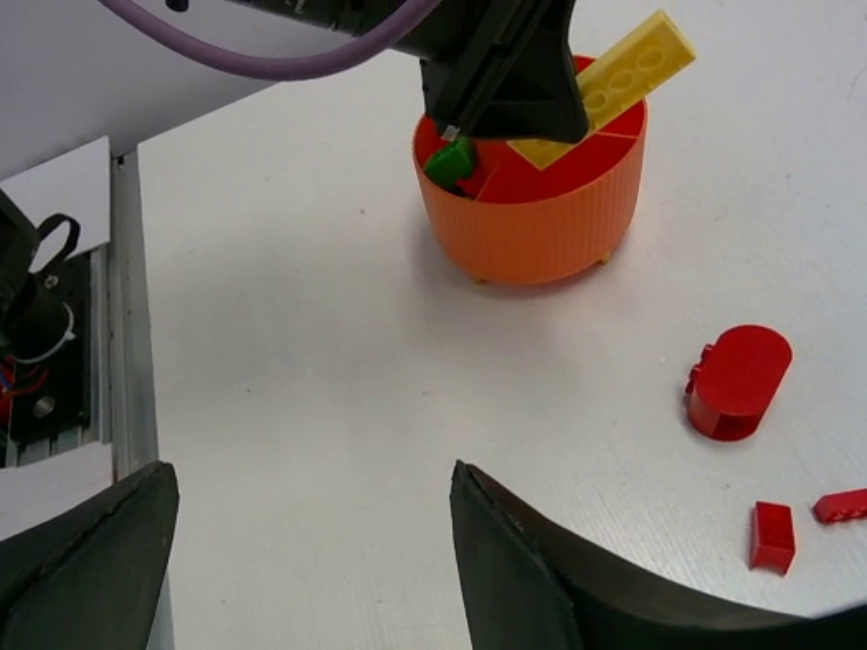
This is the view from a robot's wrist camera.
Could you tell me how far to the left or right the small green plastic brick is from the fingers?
0.079 meters to the right

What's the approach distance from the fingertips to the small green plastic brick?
0.321 meters

